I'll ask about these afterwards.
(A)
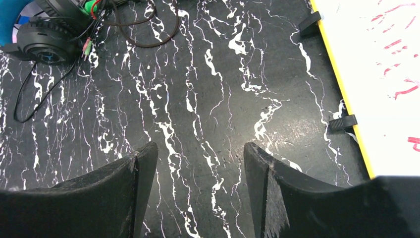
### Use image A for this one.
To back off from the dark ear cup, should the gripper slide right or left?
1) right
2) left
1

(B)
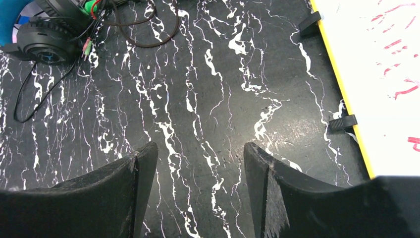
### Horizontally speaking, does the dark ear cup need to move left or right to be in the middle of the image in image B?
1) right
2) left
1

